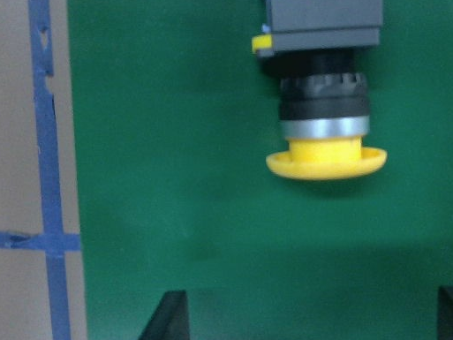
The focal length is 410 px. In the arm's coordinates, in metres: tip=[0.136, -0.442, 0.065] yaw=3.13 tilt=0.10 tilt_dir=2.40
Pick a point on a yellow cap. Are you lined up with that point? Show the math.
Yellow cap: at (329, 158)
Spot straight below the gripper: (310, 298)
Offset right in the image ≈ 0.003 m
Offset up in the image ≈ 0.061 m
Image right, in the arm's axes = (cos(yaw), sin(yaw)) = (cos(3.13), sin(3.13)) = (-1.000, 0.012)
Image up, in the arm's axes = (-sin(yaw), cos(yaw)) = (-0.012, -1.000)
Move = offset right · image right + offset up · image up = 0.003 · (-1.000, 0.012) + 0.061 · (-0.012, -1.000) = (-0.004, -0.061) m
New position = tip + move = (0.136, -0.442) + (-0.004, -0.061) = (0.132, -0.503) m
Distance to move = √((-0.004)² + (-0.061)²) = 0.061 m
Lined up (within 0.02 m)? 0.061 ≥ 0.02, so no
